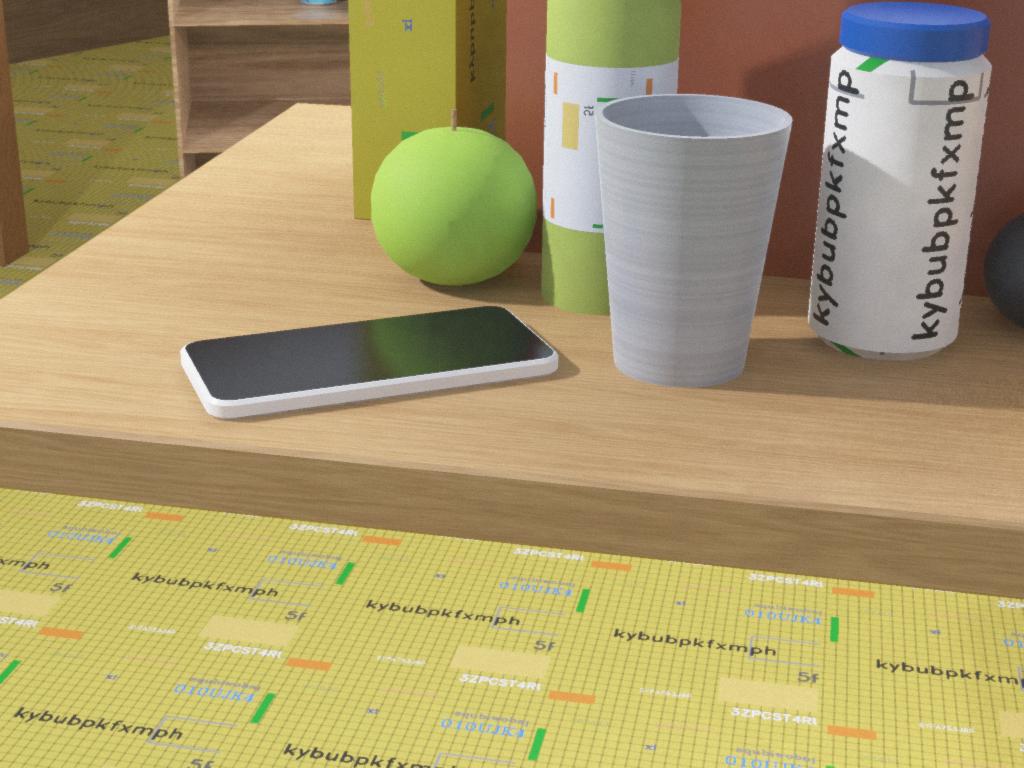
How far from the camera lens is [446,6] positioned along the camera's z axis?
81.6cm

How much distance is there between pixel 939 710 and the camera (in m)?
1.607

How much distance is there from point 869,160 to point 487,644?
113.5 centimetres

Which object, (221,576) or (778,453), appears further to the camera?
(221,576)

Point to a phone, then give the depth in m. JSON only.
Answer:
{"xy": [363, 361], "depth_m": 0.657}

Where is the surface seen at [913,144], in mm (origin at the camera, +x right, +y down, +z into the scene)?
(163, -97, 645)

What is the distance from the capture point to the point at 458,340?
0.680 m

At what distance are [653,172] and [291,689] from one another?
112.2 cm

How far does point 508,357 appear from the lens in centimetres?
66.3

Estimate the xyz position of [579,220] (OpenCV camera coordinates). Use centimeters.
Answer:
(3.1, -7.4, 72.1)

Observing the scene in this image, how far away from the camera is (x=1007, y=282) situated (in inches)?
27.60

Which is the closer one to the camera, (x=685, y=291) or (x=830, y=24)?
(x=685, y=291)

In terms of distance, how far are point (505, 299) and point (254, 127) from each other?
167.7 cm

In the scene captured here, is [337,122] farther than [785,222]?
Yes

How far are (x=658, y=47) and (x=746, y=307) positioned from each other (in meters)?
0.128

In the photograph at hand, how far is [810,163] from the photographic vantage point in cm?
76.5

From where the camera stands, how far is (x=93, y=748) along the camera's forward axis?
5.017 feet

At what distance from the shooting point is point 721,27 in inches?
29.64
